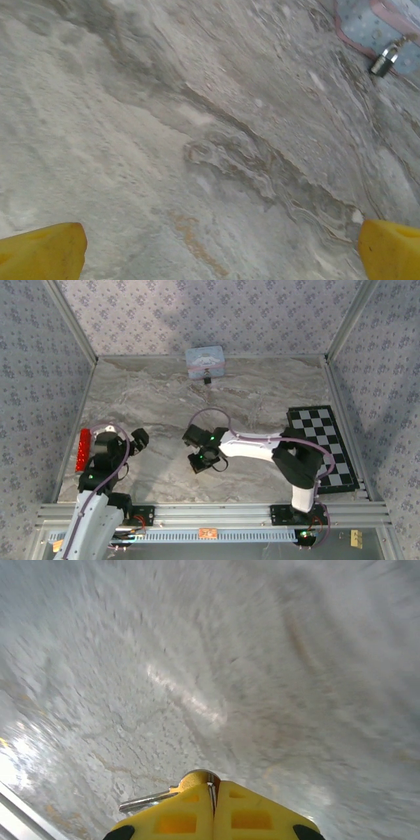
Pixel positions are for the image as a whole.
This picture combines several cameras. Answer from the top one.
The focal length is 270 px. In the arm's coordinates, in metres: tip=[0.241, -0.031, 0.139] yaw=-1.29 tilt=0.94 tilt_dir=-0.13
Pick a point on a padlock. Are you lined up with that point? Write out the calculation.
Padlock: pixel (383, 61)
Going straight down, the gripper lands at: (136, 241)
Offset right in the image ~ 0.348 m
Offset up in the image ~ 0.265 m
Image right, in the arm's axes = (cos(yaw), sin(yaw)) = (cos(-1.29), sin(-1.29)) = (0.277, -0.961)
Image up, in the arm's axes = (-sin(yaw), cos(yaw)) = (0.961, 0.277)
Move = offset right * image right + offset up * image up = 0.348 * (0.277, -0.961) + 0.265 * (0.961, 0.277) = (0.351, -0.261) m
Goal = tip + move = (0.241, -0.031) + (0.351, -0.261) = (0.592, -0.292) m
Length of the move = sqrt(0.351**2 + (-0.261)**2) = 0.437 m
Lined up (within 0.02 m)? 0.437 >= 0.02, so no
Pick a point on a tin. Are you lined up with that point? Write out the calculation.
Tin: pixel (380, 8)
Going straight down, the gripper lands at: (136, 241)
Offset right in the image ~ 0.284 m
Offset up in the image ~ 0.300 m
Image right, in the arm's axes = (cos(yaw), sin(yaw)) = (cos(-1.29), sin(-1.29)) = (0.277, -0.961)
Image up, in the arm's axes = (-sin(yaw), cos(yaw)) = (0.961, 0.277)
Move = offset right * image right + offset up * image up = 0.284 * (0.277, -0.961) + 0.300 * (0.961, 0.277) = (0.367, -0.190) m
Goal = tip + move = (0.241, -0.031) + (0.367, -0.190) = (0.608, -0.221) m
Length of the move = sqrt(0.367**2 + (-0.190)**2) = 0.413 m
Lined up (within 0.02 m)? 0.413 >= 0.02, so no
